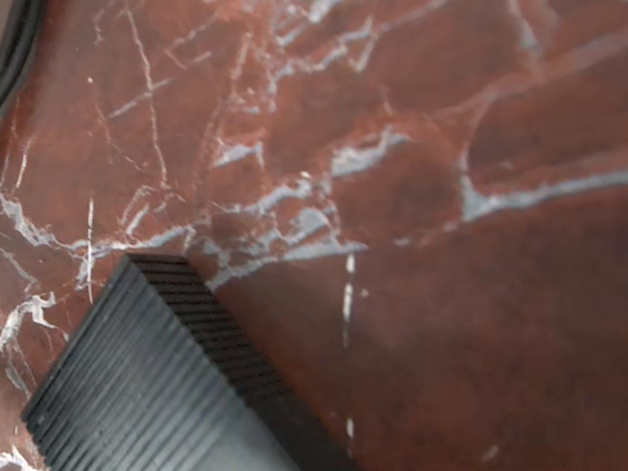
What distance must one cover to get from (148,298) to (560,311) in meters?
0.087

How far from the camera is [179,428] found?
122 millimetres

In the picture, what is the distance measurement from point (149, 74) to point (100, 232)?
0.054 metres

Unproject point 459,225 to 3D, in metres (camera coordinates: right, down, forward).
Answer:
(0.029, -0.002, 0.132)

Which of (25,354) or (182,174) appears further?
(25,354)

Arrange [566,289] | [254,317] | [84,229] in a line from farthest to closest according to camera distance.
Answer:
[84,229] → [254,317] → [566,289]

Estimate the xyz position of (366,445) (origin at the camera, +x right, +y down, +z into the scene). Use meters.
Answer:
(0.011, 0.047, 0.134)

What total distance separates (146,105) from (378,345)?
0.102 meters

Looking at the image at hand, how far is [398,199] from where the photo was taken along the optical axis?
0.452ft

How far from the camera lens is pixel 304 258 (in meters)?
0.144

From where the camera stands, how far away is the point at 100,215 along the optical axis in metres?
0.174

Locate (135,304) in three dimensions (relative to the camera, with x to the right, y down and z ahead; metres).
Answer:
(-0.046, 0.017, 0.131)

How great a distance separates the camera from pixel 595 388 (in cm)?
12.1

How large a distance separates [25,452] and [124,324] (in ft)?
0.313

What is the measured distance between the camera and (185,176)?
16.1 cm

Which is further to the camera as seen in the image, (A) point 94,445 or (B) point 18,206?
(B) point 18,206

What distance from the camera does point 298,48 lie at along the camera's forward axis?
151mm

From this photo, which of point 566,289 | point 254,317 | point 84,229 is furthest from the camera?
point 84,229

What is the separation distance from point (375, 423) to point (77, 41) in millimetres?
162

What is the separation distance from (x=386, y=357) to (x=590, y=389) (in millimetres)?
36

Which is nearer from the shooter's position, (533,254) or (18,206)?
(533,254)

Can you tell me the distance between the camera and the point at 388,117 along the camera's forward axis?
0.140 metres

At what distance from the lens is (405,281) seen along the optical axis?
0.444 ft
